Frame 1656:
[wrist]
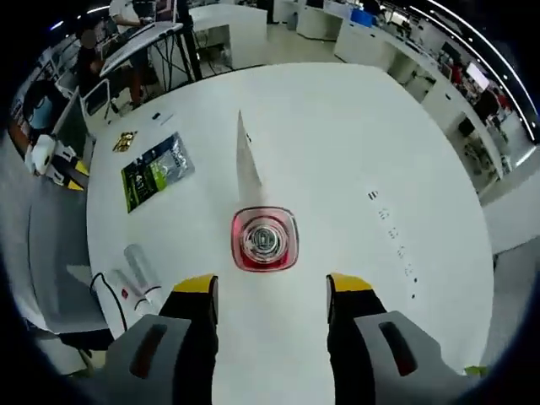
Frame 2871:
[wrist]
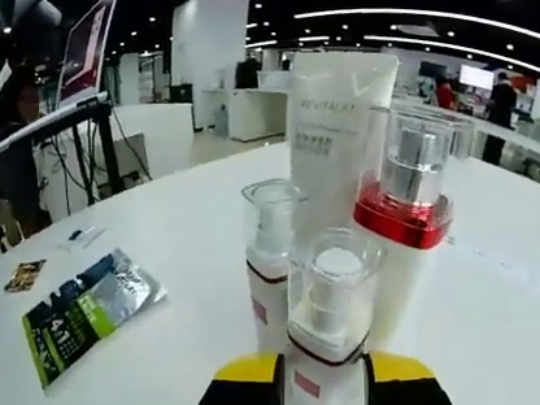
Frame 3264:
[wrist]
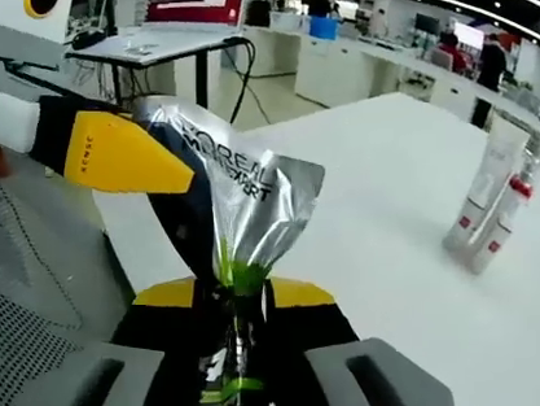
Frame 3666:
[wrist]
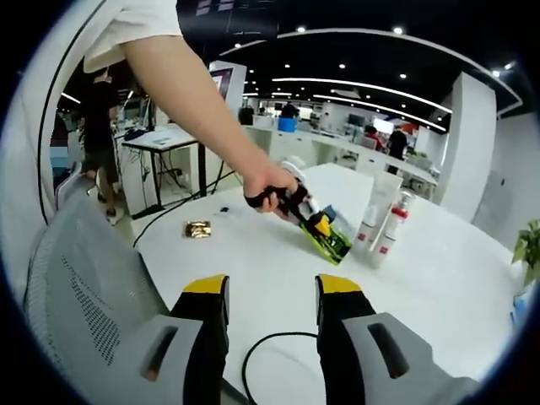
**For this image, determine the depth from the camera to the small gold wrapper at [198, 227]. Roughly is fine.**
373 millimetres

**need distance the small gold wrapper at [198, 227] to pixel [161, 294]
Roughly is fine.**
186 millimetres

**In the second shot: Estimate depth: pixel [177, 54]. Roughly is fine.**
4310 millimetres

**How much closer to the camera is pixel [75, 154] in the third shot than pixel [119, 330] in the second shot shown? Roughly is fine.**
116 millimetres

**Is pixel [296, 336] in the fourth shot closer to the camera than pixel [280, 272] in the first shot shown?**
yes

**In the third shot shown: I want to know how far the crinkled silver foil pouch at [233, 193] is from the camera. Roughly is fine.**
108 millimetres

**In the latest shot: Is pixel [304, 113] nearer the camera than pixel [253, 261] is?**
no

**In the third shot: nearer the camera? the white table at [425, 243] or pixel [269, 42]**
the white table at [425, 243]

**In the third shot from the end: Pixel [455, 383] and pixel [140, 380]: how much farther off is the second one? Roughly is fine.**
25 millimetres

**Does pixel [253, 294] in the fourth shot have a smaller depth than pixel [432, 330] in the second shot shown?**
no

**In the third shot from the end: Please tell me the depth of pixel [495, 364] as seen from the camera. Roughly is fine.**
128 millimetres

